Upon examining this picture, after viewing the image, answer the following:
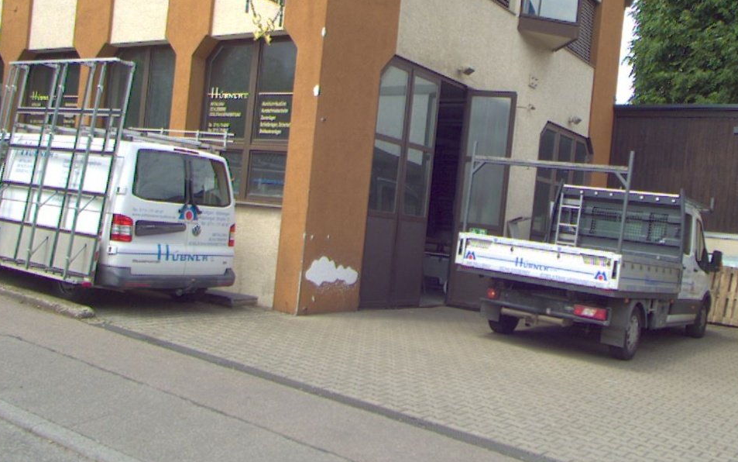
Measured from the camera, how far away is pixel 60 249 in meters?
8.81

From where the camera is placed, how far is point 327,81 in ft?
33.0

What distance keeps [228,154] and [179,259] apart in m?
2.69

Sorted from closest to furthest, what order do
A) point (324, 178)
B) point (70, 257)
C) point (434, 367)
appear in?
point (434, 367) < point (70, 257) < point (324, 178)

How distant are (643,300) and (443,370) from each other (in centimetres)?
351

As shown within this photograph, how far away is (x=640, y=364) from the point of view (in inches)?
375

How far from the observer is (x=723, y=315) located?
48.6ft

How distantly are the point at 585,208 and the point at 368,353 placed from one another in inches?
210

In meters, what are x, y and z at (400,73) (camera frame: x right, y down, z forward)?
(0.49, -2.28, 11.50)

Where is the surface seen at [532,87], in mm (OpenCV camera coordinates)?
(3260, -2722, 15012)

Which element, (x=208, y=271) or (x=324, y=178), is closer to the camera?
(x=208, y=271)

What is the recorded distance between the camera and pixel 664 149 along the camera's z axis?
1798 centimetres

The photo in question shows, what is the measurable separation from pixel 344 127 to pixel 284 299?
7.78ft

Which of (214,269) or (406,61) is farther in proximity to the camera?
(406,61)

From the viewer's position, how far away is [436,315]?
11.9 meters

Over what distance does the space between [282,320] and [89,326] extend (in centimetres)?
243

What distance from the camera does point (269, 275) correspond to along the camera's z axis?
413 inches

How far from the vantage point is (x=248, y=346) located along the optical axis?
303 inches

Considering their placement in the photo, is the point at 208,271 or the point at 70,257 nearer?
the point at 70,257

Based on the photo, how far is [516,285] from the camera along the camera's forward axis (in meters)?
9.94

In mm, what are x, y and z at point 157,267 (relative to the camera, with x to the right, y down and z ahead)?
(-2386, 395, 8821)

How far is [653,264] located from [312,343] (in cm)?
443

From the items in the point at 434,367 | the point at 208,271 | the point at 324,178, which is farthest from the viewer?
the point at 324,178
